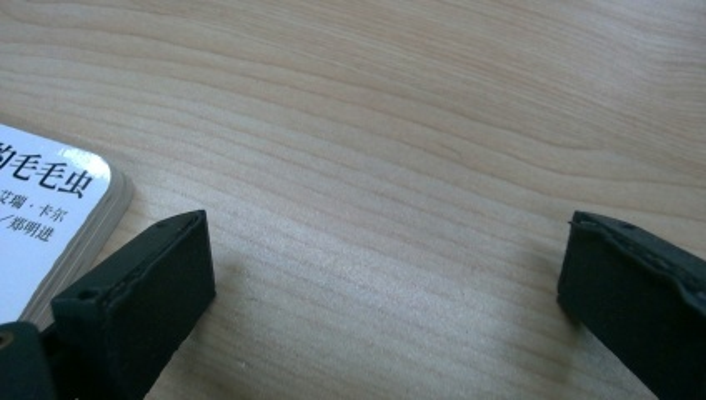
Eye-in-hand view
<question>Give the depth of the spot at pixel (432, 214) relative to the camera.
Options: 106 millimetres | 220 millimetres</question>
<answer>106 millimetres</answer>
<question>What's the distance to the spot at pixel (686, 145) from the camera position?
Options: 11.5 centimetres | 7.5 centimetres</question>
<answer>11.5 centimetres</answer>
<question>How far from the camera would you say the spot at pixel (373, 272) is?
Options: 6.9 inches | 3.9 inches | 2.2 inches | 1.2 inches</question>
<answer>3.9 inches</answer>
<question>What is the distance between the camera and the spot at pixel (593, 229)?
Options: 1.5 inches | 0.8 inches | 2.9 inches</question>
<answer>2.9 inches</answer>
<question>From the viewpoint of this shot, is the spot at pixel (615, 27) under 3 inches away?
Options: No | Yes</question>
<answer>No</answer>
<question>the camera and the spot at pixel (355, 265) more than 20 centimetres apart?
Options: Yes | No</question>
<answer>No</answer>
